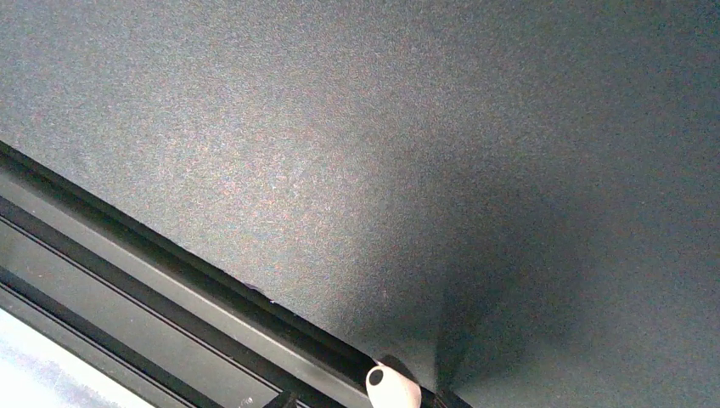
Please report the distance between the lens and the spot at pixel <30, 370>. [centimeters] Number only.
15.1
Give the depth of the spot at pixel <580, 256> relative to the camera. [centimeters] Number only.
9.5
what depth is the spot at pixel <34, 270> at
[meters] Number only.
0.139
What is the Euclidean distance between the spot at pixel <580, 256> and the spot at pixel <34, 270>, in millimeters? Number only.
187
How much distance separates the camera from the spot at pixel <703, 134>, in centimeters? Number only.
8.3
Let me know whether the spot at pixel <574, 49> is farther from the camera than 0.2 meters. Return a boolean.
false
